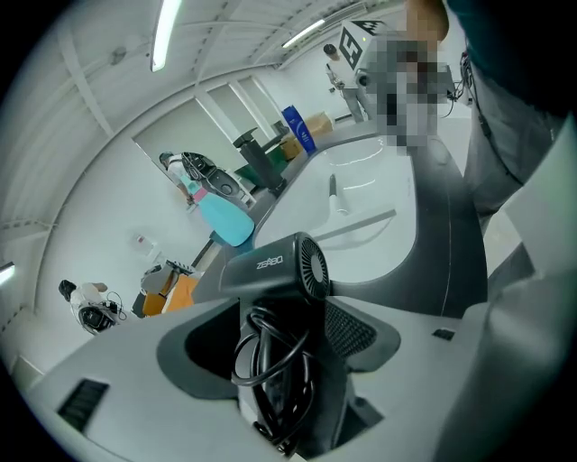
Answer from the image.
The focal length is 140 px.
Estimate how far from the lens the surface at 263,211 is. -> 372 mm.
How far does the camera sit from the surface at 192,136? -> 2175 mm.
Depth to the surface at 215,120, please. -> 2391 mm.
Which object has the greater depth, the surface at 338,281 or the surface at 253,157? -> The surface at 253,157.
The surface at 349,156: more than 700 mm from the lens or not? Write 1 for yes and 0 for no. -> 0
Could you tell me how far apart the surface at 338,281 and the surface at 192,136 really are? -> 3521 mm.
